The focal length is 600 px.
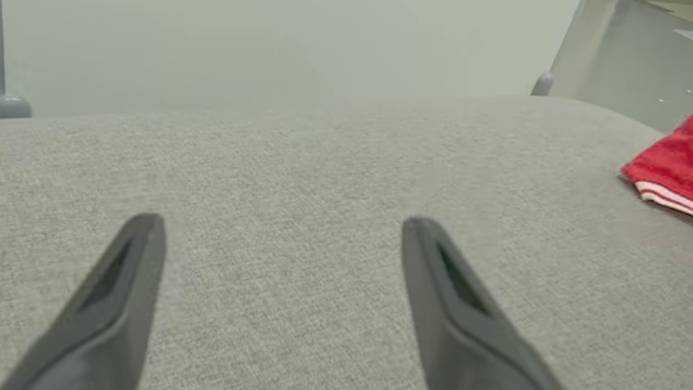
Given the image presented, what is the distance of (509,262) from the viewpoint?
29.9cm

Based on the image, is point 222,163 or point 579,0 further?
point 579,0

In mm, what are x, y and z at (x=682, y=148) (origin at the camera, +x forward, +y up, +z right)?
(431, 32, 225)

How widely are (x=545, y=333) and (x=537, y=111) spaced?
346 millimetres

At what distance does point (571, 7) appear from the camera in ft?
3.641

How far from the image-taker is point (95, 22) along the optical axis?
0.616 meters

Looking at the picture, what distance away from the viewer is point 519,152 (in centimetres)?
43.6

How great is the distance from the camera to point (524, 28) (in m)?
1.064

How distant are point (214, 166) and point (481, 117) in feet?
0.864

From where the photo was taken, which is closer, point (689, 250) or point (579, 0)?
point (689, 250)

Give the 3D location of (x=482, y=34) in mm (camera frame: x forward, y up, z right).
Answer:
(1008, 261, 219)

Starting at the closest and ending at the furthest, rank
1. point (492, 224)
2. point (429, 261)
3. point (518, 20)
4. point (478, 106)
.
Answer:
point (429, 261) < point (492, 224) < point (478, 106) < point (518, 20)

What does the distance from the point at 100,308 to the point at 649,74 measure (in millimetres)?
2949

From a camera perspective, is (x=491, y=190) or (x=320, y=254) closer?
(x=320, y=254)

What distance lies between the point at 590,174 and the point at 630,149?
0.327 ft

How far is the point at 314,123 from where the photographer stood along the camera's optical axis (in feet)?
1.351

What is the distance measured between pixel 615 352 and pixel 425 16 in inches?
28.51

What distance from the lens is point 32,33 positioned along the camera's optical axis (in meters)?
0.582

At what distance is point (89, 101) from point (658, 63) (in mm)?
2801

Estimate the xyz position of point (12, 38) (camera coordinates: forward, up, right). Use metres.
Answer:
(0.572, 0.162, -0.341)

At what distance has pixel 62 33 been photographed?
1.969ft

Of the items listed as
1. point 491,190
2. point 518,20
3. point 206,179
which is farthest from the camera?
point 518,20

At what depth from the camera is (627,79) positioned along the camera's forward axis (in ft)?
8.308
